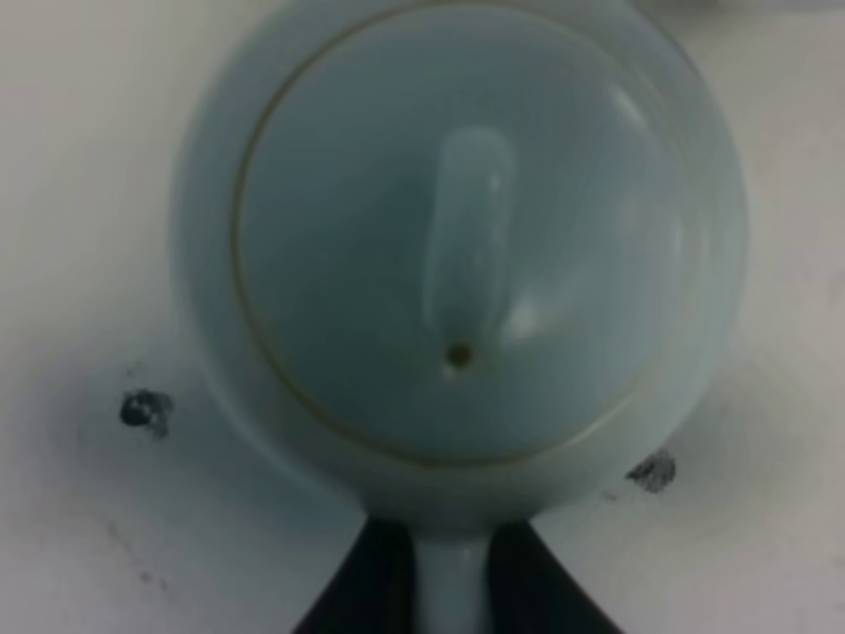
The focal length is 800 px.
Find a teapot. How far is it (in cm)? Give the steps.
Position in the image: (454, 251)
Edge pixels: (259, 450), (658, 27)
Span in the image = sqrt((658 - 259)**2 + (450 - 27)**2) = 581 px
Real span ~ 12.0 cm
Distance from the camera = focal length * real span / span in the image = 800 * 12.0 / 581 = 16.5 cm
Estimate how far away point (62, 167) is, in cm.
17.3
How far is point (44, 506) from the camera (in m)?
0.177
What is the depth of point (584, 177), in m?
0.156
